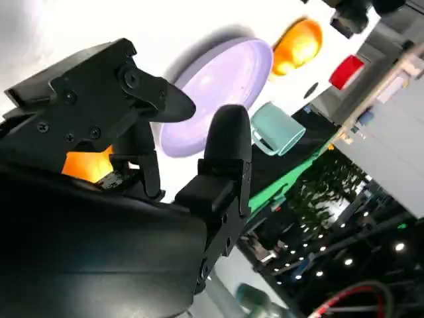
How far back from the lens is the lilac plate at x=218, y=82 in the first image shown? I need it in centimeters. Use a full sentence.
The z-distance from the camera to the lilac plate at x=218, y=82 in the first image shown is 34.4 cm.

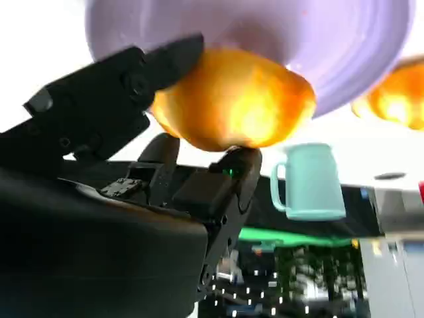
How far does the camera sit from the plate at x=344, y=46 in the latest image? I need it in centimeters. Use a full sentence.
Looking through the camera, the plate at x=344, y=46 in the latest image is about 17.1 cm away.

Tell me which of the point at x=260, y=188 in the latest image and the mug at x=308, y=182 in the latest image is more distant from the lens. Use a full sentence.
Looking at the point at x=260, y=188 in the latest image and the mug at x=308, y=182 in the latest image, the one further back is the point at x=260, y=188 in the latest image.

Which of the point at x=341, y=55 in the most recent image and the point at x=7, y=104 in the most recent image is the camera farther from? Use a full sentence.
Comparing how far the point at x=341, y=55 in the most recent image and the point at x=7, y=104 in the most recent image are from the camera, the farther is the point at x=7, y=104 in the most recent image.

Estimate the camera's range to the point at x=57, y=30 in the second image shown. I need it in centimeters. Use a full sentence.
Looking through the camera, the point at x=57, y=30 in the second image shown is about 16.9 cm away.

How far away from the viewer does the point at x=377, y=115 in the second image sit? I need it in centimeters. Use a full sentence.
The camera's distance to the point at x=377, y=115 in the second image comes out to 21.7 cm.

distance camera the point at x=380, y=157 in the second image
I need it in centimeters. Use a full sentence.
Measured from the camera, the point at x=380, y=157 in the second image is 40.3 cm away.

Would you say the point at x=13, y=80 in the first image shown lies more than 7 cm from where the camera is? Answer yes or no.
yes

